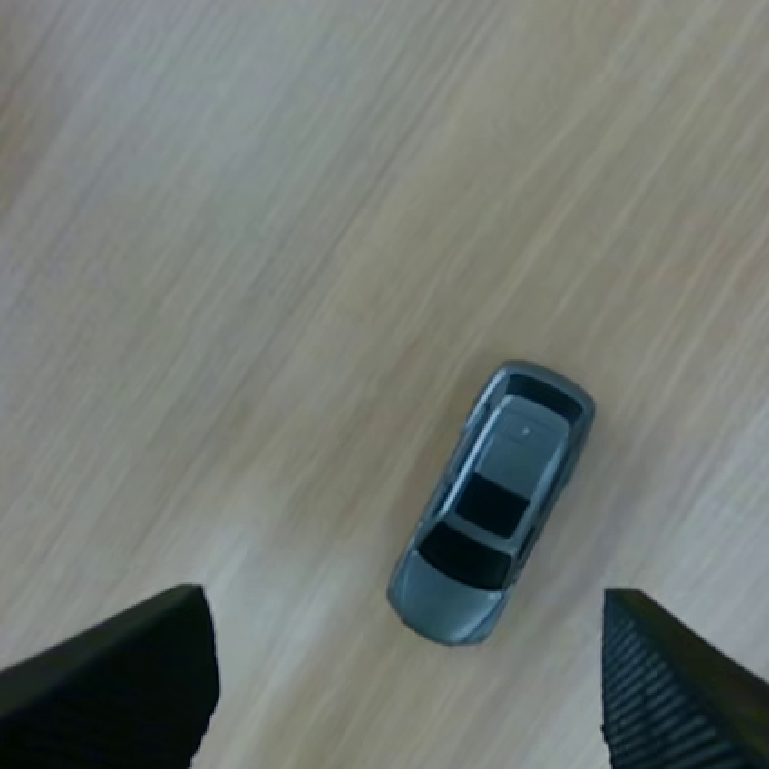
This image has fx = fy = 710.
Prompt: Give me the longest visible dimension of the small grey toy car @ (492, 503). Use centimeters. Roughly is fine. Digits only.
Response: 7

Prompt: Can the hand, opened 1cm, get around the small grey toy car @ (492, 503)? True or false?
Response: False.

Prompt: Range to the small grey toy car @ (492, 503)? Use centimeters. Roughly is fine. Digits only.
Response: 15

